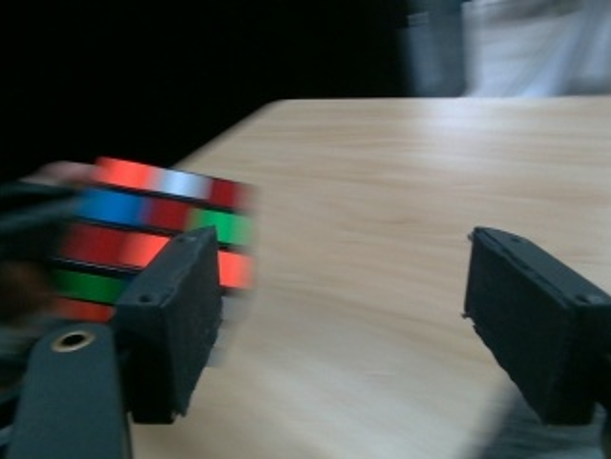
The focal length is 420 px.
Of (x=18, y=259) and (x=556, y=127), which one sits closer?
(x=18, y=259)

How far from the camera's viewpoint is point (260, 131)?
2.126 feet

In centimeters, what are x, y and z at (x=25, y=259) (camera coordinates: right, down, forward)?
(-13.0, 1.4, 19.4)

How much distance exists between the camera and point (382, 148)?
1.558 feet

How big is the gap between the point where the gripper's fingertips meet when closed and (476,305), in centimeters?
3.6

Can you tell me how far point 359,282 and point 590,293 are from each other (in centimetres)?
24.5

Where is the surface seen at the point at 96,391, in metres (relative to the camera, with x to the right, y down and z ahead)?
(-0.026, 0.020, 0.051)

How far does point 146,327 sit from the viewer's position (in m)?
0.065

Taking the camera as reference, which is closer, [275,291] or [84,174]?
[84,174]

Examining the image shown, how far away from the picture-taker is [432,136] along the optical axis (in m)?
0.460

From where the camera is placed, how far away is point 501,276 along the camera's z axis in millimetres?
85

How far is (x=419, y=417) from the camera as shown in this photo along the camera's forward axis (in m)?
0.217

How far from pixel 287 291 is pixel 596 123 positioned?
0.329m

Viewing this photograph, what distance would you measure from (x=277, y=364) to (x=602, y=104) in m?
0.403

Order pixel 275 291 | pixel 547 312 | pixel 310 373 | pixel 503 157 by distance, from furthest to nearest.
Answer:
pixel 503 157 → pixel 275 291 → pixel 310 373 → pixel 547 312

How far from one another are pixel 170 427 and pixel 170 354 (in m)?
0.226

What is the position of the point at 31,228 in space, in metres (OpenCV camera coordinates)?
(-0.123, 0.000, 0.187)

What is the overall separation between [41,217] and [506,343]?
0.198 metres

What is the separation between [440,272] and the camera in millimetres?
295

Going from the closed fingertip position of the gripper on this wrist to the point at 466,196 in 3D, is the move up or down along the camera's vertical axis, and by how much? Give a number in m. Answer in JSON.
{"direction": "up", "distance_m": 0.035}

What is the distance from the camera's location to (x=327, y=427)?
0.228 m

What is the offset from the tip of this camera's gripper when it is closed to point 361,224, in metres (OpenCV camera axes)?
(0.040, -0.011, 0.257)

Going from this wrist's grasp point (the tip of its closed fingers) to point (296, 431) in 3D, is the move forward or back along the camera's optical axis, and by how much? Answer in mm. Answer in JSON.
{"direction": "forward", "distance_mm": 119}

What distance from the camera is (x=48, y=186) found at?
0.662 ft

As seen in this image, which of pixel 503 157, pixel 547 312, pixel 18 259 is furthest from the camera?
pixel 503 157

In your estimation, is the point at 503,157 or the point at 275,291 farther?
the point at 503,157

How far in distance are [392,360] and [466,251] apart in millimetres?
106
